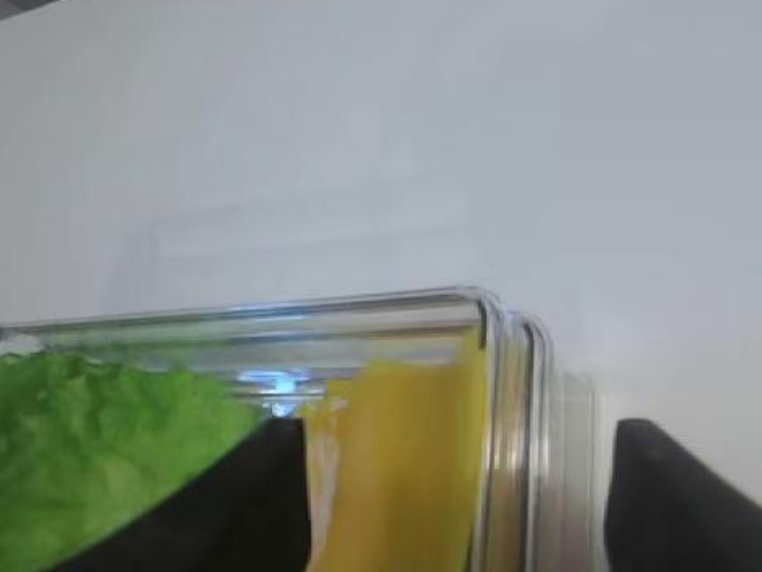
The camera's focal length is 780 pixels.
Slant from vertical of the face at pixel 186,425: 86 deg
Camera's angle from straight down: 40 deg
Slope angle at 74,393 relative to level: 54 deg
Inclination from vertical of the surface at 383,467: 61 deg
